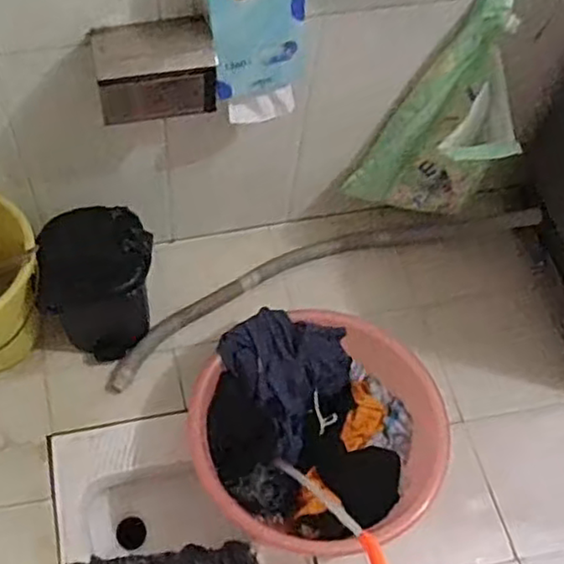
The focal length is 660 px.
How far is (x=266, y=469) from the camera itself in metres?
1.369

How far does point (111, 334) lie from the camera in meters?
1.523

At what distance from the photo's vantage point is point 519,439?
171.7 centimetres

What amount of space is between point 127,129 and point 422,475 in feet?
3.173

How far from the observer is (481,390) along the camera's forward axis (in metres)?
1.769

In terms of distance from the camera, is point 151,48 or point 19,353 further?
point 19,353

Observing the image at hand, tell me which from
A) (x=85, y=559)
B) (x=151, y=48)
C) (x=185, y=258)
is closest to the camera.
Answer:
(x=151, y=48)

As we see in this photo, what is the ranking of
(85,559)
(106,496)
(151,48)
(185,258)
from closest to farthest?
(151,48)
(85,559)
(106,496)
(185,258)

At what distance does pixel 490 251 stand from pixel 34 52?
1159mm

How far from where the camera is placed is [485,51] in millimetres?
1452

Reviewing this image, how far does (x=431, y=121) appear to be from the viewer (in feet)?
5.221

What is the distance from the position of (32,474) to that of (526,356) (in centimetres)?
122.0

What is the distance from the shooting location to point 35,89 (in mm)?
1282

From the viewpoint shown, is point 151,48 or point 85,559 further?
point 85,559

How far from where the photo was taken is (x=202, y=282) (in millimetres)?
1703

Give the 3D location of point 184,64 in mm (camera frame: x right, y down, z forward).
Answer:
(-173, -365, 1164)

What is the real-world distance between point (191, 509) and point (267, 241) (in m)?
0.700

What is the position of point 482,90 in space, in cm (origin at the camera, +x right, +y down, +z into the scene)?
(40.3, -38.8, 149.2)

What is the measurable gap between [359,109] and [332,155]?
0.404ft

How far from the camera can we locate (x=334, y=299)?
174.3cm

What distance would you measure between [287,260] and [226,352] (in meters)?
0.379

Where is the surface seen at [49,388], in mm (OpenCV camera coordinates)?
(-543, 250, 1473)
